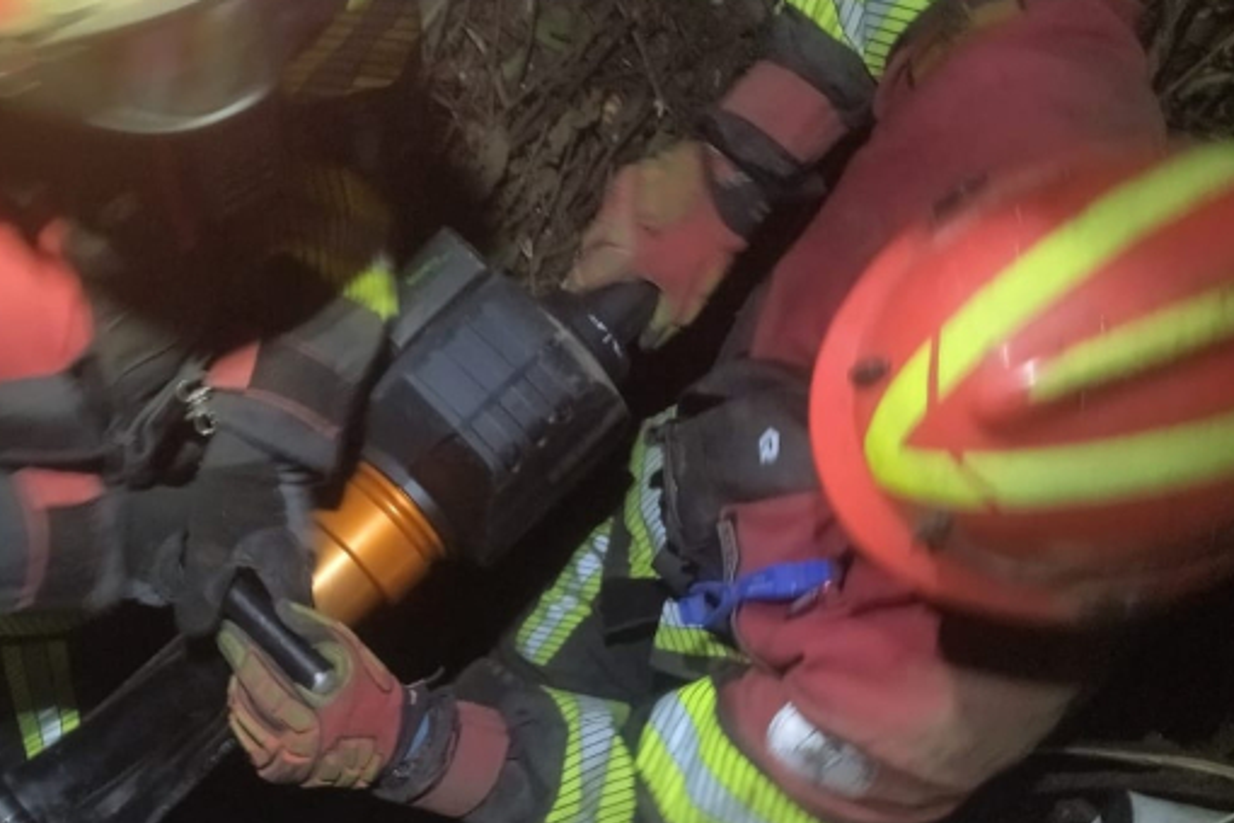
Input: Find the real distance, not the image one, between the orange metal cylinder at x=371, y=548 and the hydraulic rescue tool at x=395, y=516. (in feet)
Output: Estimated: 0.1 ft.
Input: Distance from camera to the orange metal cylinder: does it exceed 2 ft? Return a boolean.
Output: true
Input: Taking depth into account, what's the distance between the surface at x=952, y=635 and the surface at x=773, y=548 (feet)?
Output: Somewhere around 0.5 ft.
